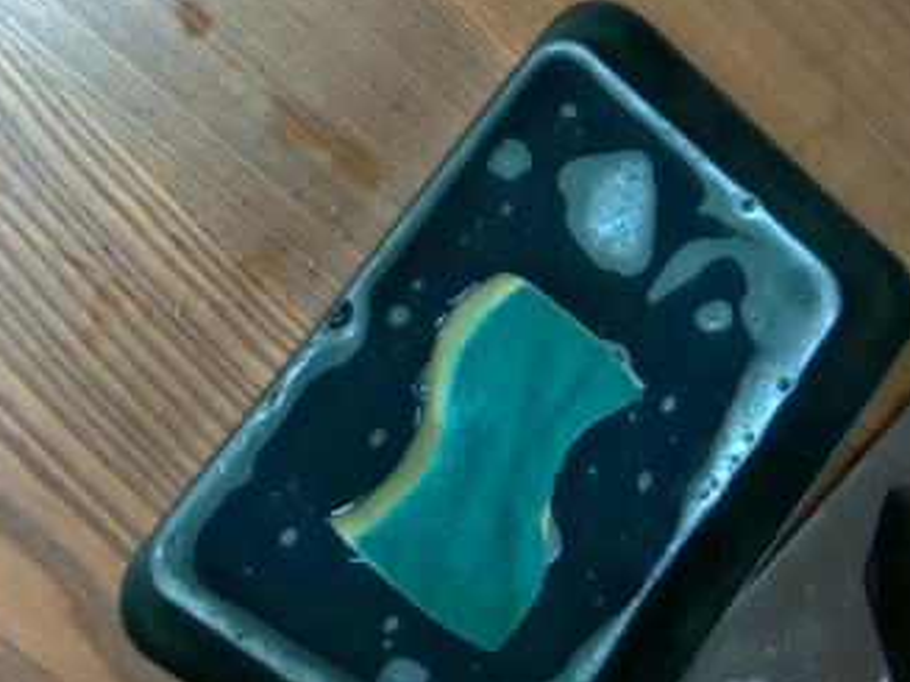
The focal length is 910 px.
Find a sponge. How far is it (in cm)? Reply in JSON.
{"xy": [449, 527], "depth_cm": 33.4}
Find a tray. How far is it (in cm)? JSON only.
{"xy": [262, 616], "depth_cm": 32.2}
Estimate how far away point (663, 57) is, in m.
0.360
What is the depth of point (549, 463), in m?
0.342
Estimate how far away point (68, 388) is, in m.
0.310
